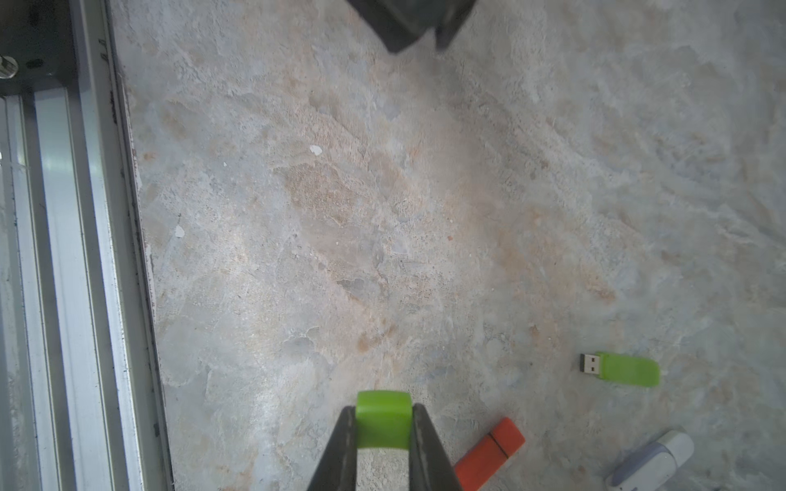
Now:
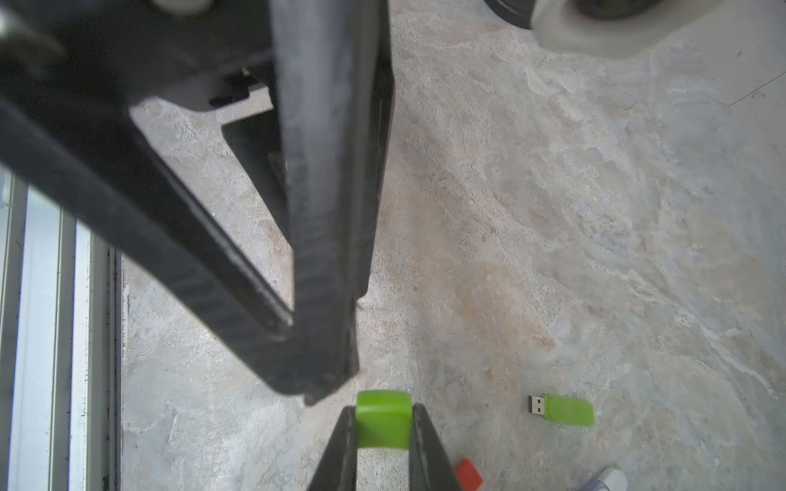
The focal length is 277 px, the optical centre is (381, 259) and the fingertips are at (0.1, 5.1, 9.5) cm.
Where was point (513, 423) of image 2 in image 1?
[561, 382]
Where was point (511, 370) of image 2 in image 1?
[560, 325]
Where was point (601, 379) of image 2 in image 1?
[671, 335]
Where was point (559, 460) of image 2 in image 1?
[612, 421]
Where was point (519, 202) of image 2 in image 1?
[579, 127]
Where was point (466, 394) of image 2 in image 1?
[507, 352]
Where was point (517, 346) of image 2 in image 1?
[569, 299]
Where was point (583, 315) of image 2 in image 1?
[654, 263]
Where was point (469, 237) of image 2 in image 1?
[515, 174]
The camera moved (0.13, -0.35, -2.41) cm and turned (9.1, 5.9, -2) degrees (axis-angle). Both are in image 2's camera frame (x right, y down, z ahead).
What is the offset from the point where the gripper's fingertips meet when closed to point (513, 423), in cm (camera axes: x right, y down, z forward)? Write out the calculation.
In image 1: (561, 382)
Lens distortion: small
With the camera's turn undone = (561, 382) rotated by (-9.1, -5.9, 2) degrees = (531, 436)
Parallax in x = 531 - 513 = 18 px
Pixels from centre = 531 - 381 = 150 px
Depth = (focal length · move right - pixels from centre · move ahead) / parallax = (277 · 0.13 - 150 · (-2.41)) / 18 = (36.01 - (-361.5)) / 18 = 397.51 / 18 = 22.1 cm
Right of the camera ≈ 10.6 cm
Down from the camera ≈ 12.2 cm
Offset = (right, down, depth) - fingertips = (10.6, 12.2, 22.1) - (0.1, 5.1, 9.5) = (10.5, 7.1, 12.6) cm
Is that point where the fingertips would close? no
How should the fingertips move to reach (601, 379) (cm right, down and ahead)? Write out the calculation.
In image 1: (671, 335)
Lens distortion: small
With the camera's turn undone = (671, 335) rotated by (-9.1, -5.9, 2) degrees = (628, 384)
Parallax in x = 628 - 601 = 27 px
Pixels from centre = 628 - 381 = 247 px
Depth = (focal length · move right - pixels from centre · move ahead) / parallax = (277 · 0.13 - 247 · (-2.41)) / 27 = (36.01 - (-595.27)) / 27 = 631.28 / 27 = 23.4 cm
Right of the camera ≈ 18.7 cm
Down from the camera ≈ 9.4 cm
Offset = (right, down, depth) - fingertips = (18.7, 9.4, 23.4) - (0.1, 5.1, 9.5) = (18.6, 4.3, 13.9) cm
Is that point where the fingertips would close? no
